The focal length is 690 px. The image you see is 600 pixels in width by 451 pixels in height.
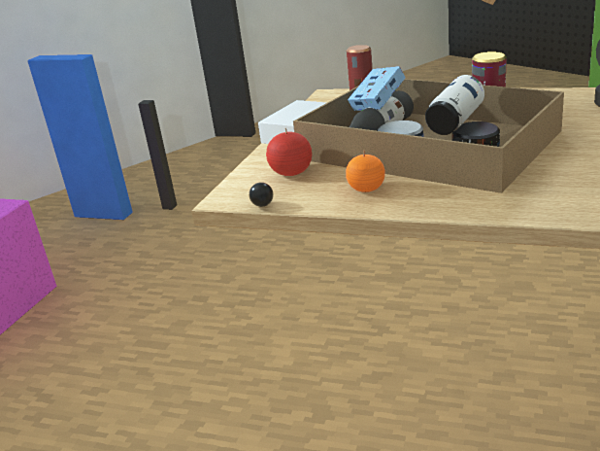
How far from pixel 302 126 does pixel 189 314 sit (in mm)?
1273

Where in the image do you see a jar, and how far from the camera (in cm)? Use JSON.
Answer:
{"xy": [454, 105], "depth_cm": 119.5}

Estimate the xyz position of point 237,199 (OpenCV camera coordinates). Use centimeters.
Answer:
(-10.5, -4.3, 116.1)

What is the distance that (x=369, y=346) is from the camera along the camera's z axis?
2.088 meters

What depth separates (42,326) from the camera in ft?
7.921

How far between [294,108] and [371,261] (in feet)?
3.941

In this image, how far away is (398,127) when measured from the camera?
50.25 inches

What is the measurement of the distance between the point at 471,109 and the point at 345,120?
27.2cm

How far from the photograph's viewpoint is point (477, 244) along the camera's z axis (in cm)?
256.1

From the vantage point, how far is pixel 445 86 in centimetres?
137.6

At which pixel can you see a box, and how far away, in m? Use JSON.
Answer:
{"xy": [377, 88], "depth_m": 1.313}

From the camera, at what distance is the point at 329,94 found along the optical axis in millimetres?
1647

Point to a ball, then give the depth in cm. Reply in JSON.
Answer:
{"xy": [261, 194], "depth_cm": 110.0}

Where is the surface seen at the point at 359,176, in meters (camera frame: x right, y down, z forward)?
(0.095, -0.078, 1.096)

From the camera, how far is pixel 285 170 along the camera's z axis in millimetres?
1194

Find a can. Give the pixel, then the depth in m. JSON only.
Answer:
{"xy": [478, 133], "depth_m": 1.204}

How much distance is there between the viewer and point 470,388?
186.7cm

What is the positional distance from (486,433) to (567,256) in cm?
94.6
